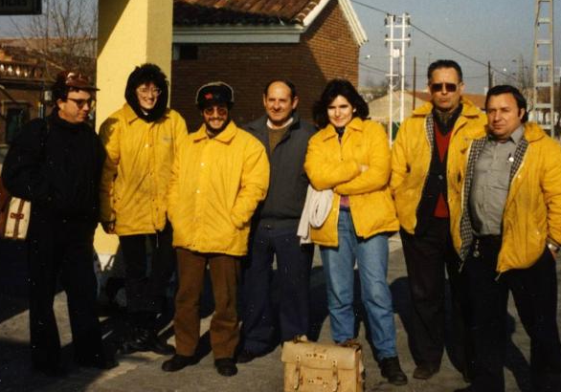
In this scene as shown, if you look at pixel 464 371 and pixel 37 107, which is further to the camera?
pixel 37 107

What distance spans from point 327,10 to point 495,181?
609 inches

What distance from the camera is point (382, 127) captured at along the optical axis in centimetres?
613

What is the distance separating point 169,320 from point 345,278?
7.23 feet

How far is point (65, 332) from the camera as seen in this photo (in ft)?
23.8

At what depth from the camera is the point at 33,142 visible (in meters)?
5.80

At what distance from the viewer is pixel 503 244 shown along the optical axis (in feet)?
17.3

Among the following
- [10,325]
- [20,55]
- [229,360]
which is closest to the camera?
[229,360]

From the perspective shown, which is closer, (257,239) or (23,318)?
(257,239)

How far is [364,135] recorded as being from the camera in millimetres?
6019

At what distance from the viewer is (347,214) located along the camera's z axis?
6.02 metres

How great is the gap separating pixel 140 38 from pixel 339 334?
342 cm

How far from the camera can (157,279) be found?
6.65 metres

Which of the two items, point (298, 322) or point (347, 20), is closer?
point (298, 322)

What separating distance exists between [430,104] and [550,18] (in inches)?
1301

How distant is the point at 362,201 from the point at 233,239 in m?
0.93

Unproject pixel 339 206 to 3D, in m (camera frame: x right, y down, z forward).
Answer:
(0.41, 0.07, 6.05)

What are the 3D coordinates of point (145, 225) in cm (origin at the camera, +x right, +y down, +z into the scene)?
(-98, 21, 640)

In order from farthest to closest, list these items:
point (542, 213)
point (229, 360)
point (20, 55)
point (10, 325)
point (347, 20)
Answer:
point (20, 55) → point (347, 20) → point (10, 325) → point (229, 360) → point (542, 213)

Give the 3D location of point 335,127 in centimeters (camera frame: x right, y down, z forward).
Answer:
(39, -48, 614)

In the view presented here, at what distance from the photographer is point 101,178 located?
20.8 ft

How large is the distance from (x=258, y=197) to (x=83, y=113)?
4.35 ft

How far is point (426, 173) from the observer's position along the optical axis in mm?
5839
